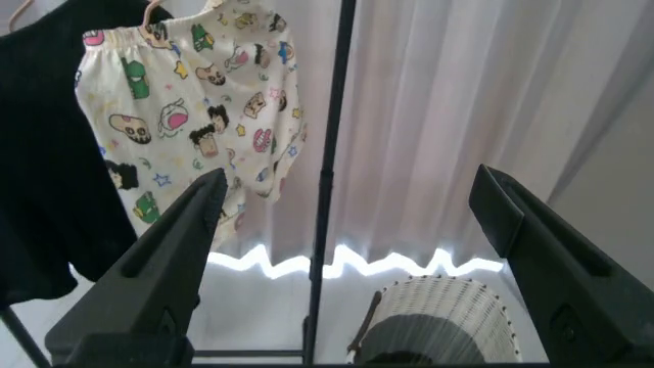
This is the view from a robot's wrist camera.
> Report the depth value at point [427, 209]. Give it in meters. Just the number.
1.30
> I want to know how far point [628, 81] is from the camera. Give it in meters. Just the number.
1.01
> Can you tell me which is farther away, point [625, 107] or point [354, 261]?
point [354, 261]
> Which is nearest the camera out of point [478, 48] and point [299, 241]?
point [478, 48]
